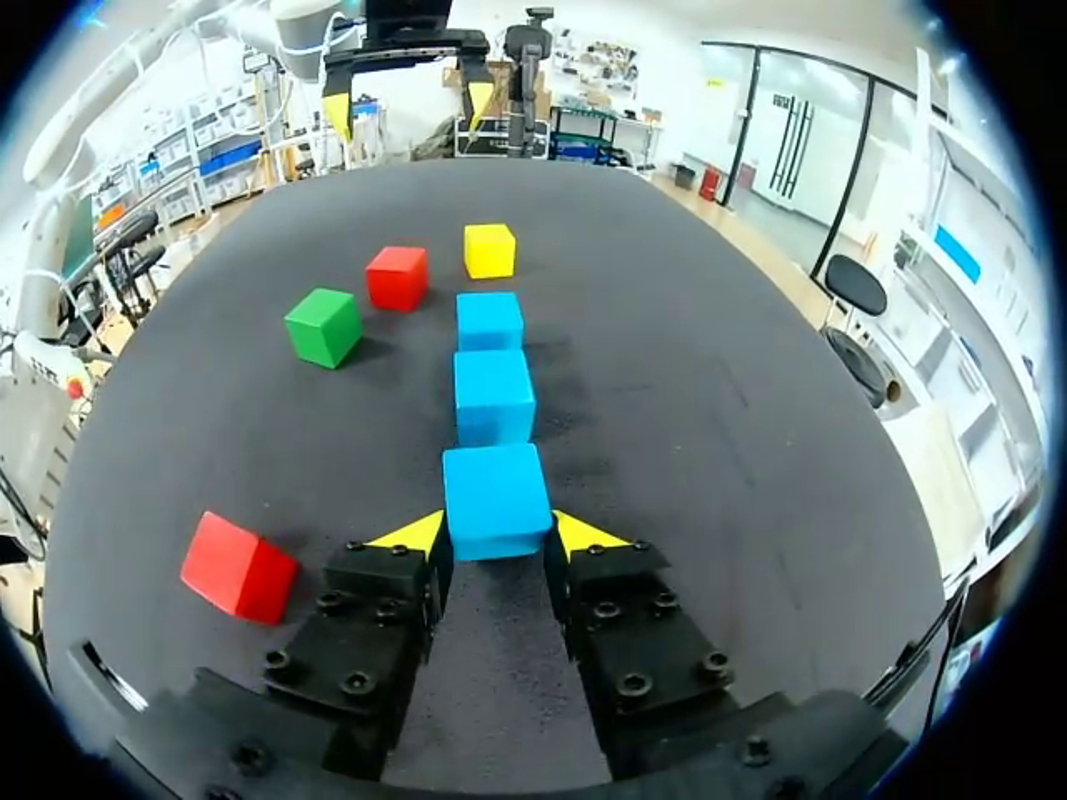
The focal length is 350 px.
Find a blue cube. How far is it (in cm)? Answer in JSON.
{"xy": [497, 509], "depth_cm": 9.1}
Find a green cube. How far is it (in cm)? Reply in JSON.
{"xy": [324, 325], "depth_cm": 15.7}
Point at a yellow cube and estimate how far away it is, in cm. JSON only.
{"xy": [487, 242], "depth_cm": 22.3}
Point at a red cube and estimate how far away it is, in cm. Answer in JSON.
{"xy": [397, 274], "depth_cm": 19.3}
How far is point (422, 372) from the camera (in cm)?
17.6
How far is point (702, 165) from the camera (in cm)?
345.4
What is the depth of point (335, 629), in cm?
5.1
